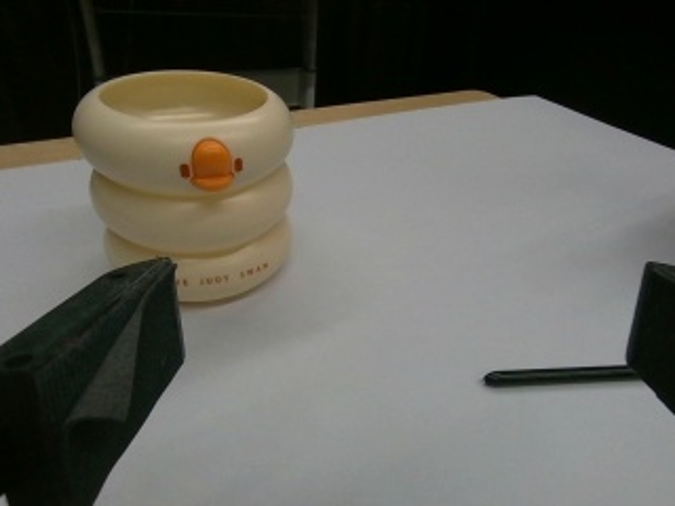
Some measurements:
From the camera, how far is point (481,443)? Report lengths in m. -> 0.192 m
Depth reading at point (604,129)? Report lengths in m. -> 0.569 m
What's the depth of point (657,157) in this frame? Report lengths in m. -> 0.505 m
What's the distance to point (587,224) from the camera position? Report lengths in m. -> 0.361 m
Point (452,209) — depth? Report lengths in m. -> 0.361 m
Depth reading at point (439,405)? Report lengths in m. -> 0.207 m
